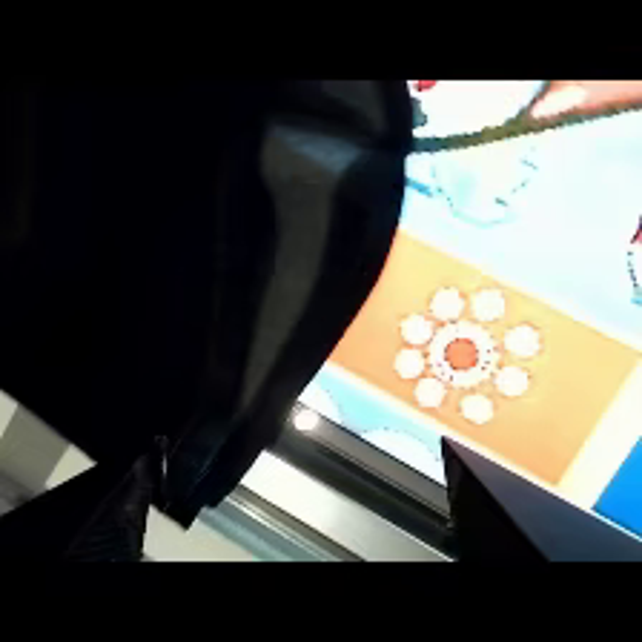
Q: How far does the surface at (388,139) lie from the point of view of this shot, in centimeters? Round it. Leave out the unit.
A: 30
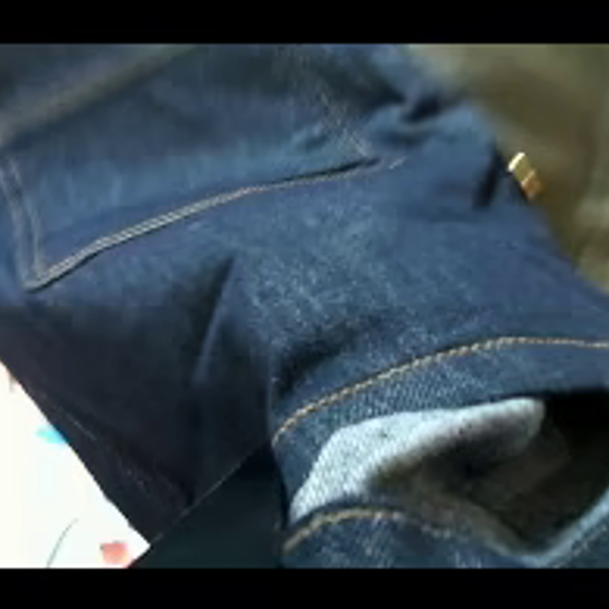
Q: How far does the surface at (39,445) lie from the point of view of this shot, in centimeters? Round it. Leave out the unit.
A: 50
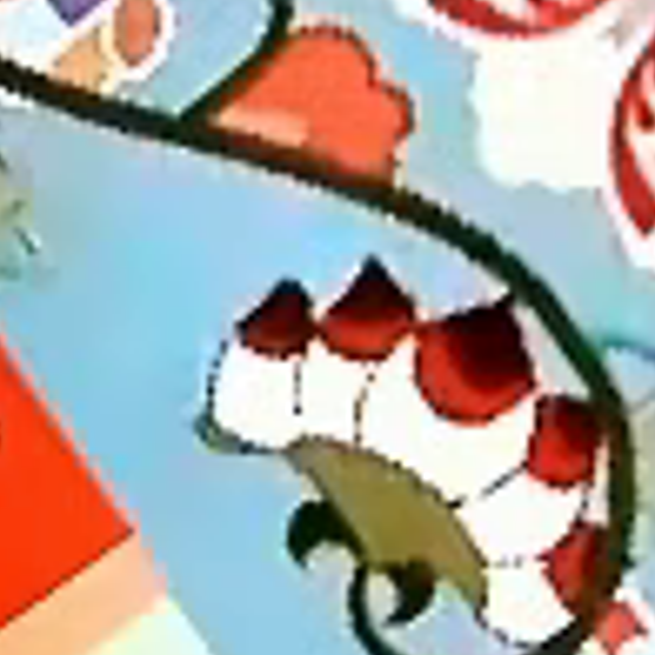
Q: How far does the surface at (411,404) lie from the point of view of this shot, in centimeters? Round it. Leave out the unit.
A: 40
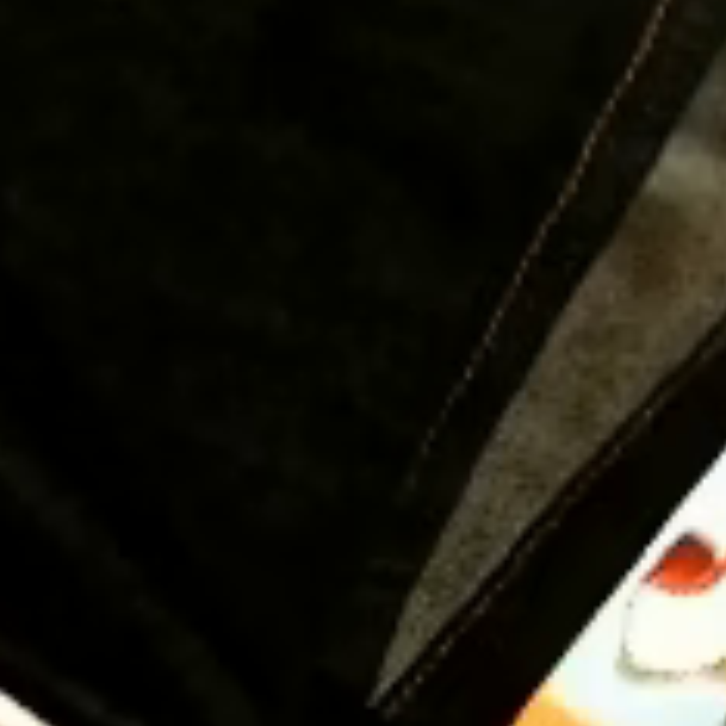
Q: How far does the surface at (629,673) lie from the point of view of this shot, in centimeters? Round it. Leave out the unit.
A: 39
